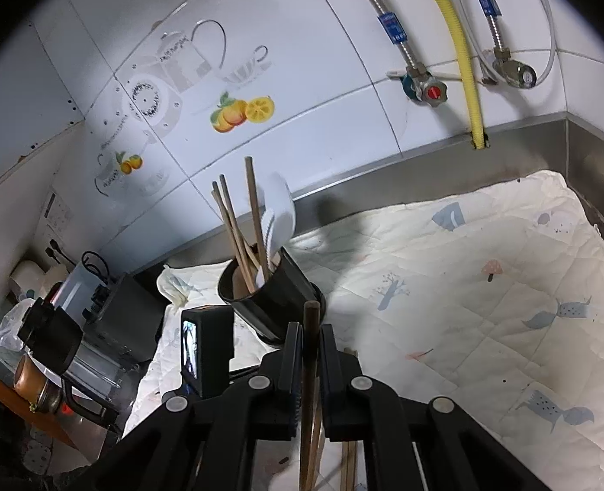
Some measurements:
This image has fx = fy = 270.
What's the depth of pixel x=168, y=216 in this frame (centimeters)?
48.8
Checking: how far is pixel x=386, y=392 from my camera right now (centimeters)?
7.0
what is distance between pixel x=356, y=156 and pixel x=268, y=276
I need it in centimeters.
21.6
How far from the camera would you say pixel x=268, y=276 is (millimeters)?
293
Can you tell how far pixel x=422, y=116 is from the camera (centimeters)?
31.0
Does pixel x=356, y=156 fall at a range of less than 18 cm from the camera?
No
